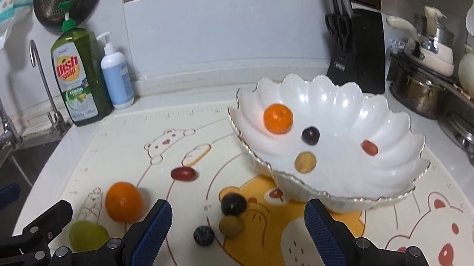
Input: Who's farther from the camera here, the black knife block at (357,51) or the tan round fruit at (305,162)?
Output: the black knife block
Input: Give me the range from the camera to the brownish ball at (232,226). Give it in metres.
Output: ~0.188 metres
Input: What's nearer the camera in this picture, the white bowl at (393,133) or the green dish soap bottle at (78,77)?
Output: the white bowl
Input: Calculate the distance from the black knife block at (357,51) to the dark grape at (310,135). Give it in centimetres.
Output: ~28.0 centimetres
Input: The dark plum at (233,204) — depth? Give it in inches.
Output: ~8.1 inches
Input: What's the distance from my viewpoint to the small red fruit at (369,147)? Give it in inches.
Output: ~10.6 inches
